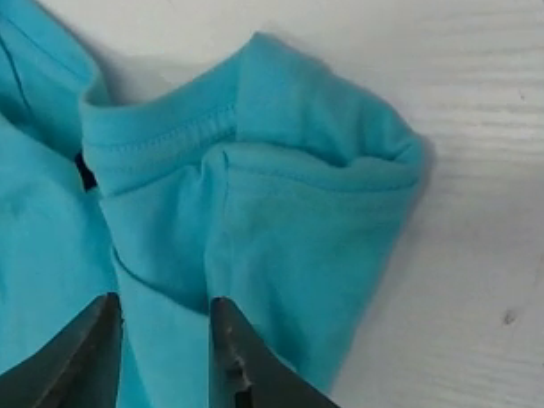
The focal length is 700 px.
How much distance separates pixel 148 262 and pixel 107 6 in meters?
0.099

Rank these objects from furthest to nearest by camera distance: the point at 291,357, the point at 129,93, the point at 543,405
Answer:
the point at 129,93 → the point at 291,357 → the point at 543,405

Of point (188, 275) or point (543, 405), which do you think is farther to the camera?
point (188, 275)

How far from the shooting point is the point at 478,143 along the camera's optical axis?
207mm

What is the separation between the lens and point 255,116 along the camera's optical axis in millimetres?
222

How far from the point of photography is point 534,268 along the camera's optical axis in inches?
8.03

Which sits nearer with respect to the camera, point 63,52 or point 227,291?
point 227,291

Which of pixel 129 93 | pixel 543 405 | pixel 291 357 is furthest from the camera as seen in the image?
pixel 129 93

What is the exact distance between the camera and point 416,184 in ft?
0.690

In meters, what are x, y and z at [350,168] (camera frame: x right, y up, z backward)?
(0.022, 0.010, -0.207)

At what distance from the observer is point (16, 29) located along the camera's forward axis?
0.271m

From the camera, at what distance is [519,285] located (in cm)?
20.6

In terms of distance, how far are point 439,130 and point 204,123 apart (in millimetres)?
74

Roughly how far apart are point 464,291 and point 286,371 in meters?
0.125

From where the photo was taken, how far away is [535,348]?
206 millimetres

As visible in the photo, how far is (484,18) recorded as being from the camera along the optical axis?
0.666ft

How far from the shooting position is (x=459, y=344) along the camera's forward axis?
21.5 cm

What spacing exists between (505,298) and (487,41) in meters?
0.073

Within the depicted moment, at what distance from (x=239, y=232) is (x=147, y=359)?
57 mm

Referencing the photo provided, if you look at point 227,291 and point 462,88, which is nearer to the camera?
point 462,88

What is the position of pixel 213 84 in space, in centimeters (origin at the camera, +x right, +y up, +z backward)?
(-1.9, 3.9, -22.8)

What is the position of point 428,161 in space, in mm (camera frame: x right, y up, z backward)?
(46, 12, -213)

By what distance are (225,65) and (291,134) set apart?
0.110ft
